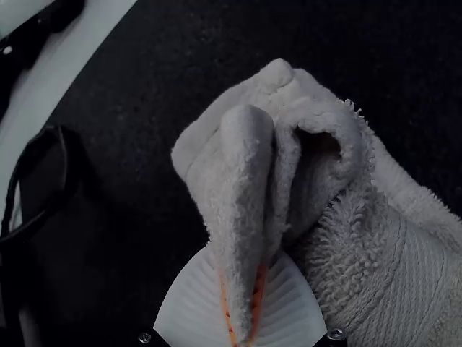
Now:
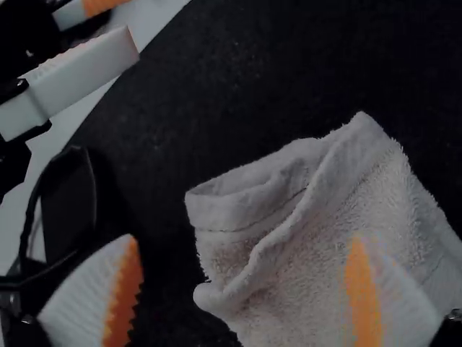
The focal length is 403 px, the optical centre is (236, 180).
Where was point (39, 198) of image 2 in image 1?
[18, 182]
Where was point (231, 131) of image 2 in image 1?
[185, 92]
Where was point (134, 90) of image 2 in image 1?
[102, 69]
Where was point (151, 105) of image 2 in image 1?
[116, 80]
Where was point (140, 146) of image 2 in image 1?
[106, 117]
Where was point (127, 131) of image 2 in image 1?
[95, 106]
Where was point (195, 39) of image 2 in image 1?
[156, 16]
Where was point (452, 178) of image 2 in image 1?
[393, 109]
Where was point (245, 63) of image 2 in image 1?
[199, 30]
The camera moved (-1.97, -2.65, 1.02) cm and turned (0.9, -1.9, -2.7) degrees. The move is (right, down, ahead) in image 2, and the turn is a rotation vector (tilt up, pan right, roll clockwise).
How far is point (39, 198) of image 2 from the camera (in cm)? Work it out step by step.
In image 1: (18, 182)
Lens distortion: too large to triangulate
Estimated depth ≈ 44.7 cm
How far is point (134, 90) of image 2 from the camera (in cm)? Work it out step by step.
In image 1: (102, 69)
Lens distortion: too large to triangulate
Estimated depth ≈ 36.3 cm
